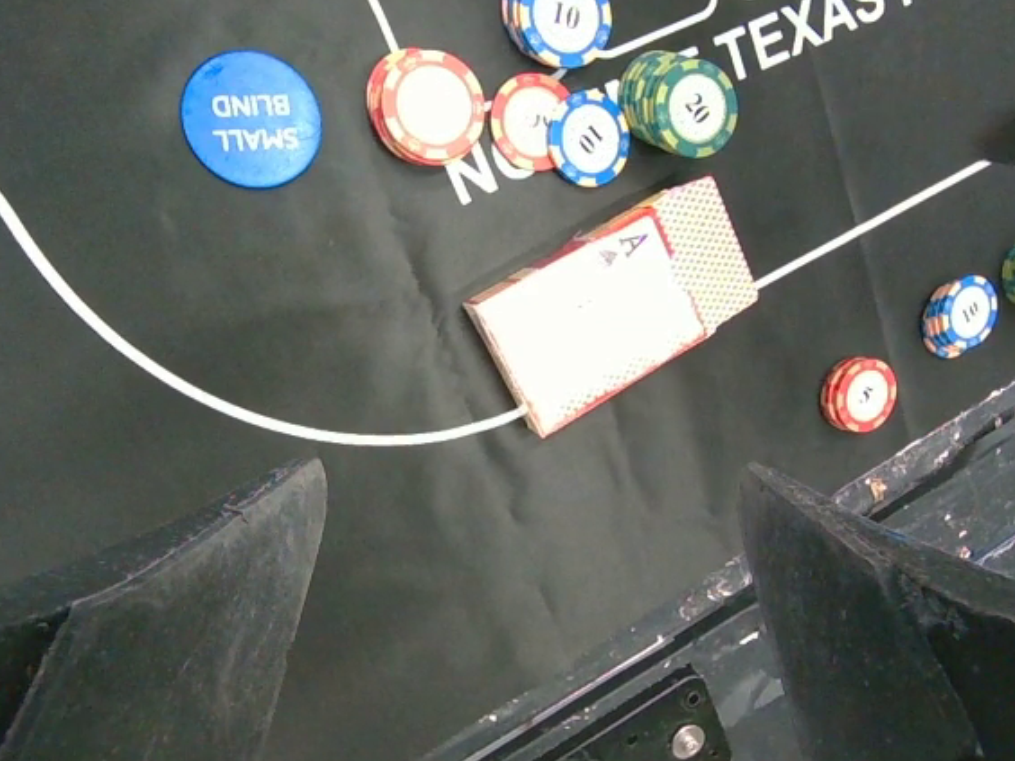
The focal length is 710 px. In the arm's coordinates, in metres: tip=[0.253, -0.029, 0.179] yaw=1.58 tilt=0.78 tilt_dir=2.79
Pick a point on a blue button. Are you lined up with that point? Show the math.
Blue button: pixel (251, 110)
Going straight down, the gripper lands at: (405, 378)
Gap right in the picture ≈ -0.057 m
Gap up in the picture ≈ 0.104 m
Picture right, in the arm's axes = (cos(yaw), sin(yaw)) = (cos(1.58), sin(1.58)) = (-0.009, 1.000)
Picture up, in the arm's axes = (-sin(yaw), cos(yaw)) = (-1.000, -0.009)
Move = gap right × picture right + gap up × picture up = -0.057 × (-0.009, 1.000) + 0.104 × (-1.000, -0.009) = (-0.103, -0.058) m
Target = tip + move = (0.253, -0.029) + (-0.103, -0.058) = (0.150, -0.087) m
Length of the move = √((-0.103)² + (-0.058)²) = 0.118 m
Lined up (within 0.02 m)? 0.118 ≥ 0.02, so no
